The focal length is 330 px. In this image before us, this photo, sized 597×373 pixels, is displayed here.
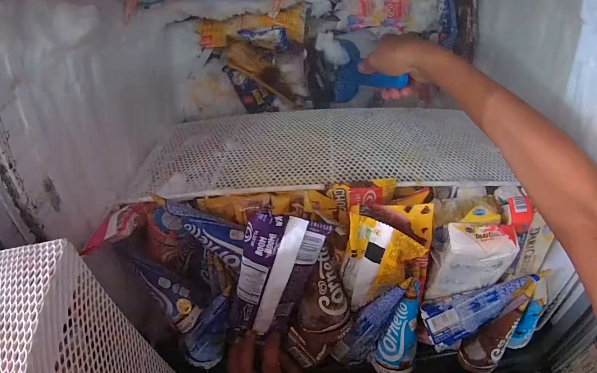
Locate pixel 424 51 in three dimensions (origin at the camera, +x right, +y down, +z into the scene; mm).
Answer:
(121, -139, 297)

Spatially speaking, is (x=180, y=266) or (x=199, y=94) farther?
(x=199, y=94)

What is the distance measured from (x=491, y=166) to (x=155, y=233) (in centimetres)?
39.0

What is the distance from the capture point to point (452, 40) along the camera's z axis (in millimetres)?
467

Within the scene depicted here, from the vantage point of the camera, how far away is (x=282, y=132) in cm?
44.4

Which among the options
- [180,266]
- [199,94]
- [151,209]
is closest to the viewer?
[151,209]

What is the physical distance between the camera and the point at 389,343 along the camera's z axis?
0.320 metres

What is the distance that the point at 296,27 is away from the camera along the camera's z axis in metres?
0.493

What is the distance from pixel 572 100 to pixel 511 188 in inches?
5.21

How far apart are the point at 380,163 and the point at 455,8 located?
34.4 centimetres

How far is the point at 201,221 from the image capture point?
0.995 ft

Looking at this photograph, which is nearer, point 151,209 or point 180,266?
point 151,209

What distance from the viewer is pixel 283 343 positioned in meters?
0.324

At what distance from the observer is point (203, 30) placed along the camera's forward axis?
502mm

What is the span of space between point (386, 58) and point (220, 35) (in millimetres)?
298

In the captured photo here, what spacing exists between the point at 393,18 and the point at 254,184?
1.359 feet

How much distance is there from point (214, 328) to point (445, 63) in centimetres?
35.9

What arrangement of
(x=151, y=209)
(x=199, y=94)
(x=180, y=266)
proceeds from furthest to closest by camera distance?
(x=199, y=94) → (x=180, y=266) → (x=151, y=209)

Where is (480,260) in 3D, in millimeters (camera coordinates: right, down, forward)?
(165, 65, 264)

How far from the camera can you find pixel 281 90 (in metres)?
0.569

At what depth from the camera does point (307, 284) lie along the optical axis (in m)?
0.287

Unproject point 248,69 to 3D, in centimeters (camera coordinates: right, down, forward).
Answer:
(-8.5, -19.2, 51.6)
